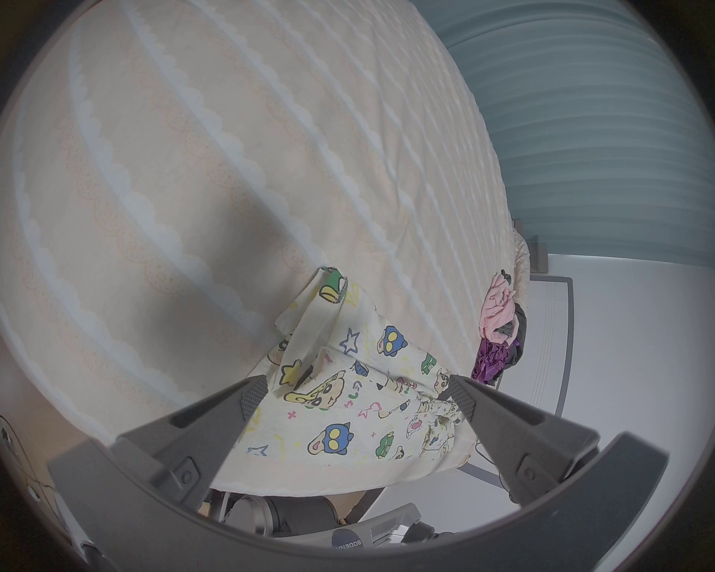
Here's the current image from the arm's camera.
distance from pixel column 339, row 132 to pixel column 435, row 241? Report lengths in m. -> 0.218 meters.
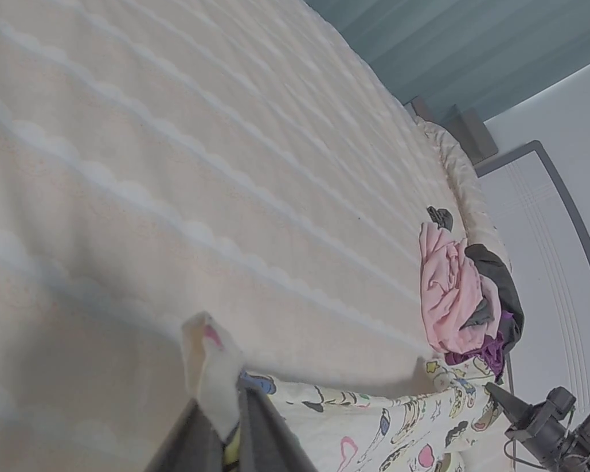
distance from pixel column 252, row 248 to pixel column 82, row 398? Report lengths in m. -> 0.171 meters.
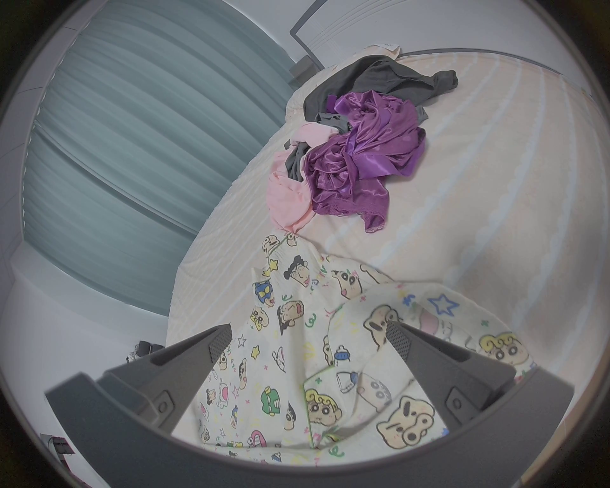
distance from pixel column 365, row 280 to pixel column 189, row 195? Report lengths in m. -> 1.552 meters.
